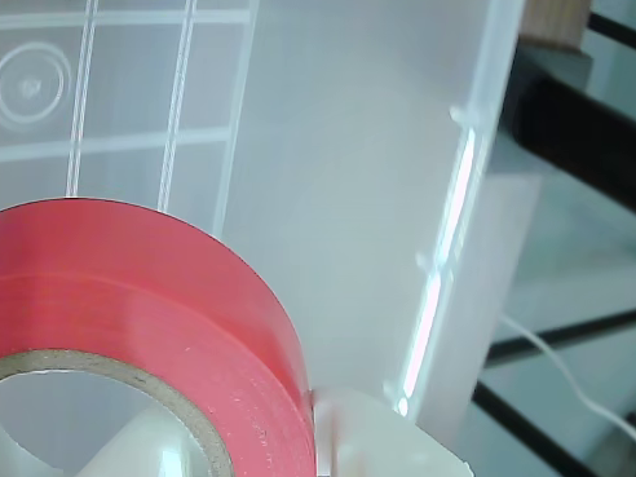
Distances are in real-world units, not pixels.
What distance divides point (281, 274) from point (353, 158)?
122 mm

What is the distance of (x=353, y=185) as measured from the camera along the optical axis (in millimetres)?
291

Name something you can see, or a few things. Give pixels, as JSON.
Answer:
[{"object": "red tape", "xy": [168, 309]}, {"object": "box", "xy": [350, 180]}]

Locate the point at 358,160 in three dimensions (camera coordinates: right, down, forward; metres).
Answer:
(0.036, -0.069, 0.287)

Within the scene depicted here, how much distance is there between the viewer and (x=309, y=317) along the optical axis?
309 mm

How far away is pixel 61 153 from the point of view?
19.6 cm

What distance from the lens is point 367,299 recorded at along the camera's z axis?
0.331 metres

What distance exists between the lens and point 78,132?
197 mm

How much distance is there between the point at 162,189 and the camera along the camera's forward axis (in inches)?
8.95

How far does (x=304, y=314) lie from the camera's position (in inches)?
12.02

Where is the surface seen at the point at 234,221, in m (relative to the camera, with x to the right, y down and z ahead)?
(-0.068, -0.013, 0.256)

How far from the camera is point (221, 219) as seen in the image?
0.825 ft
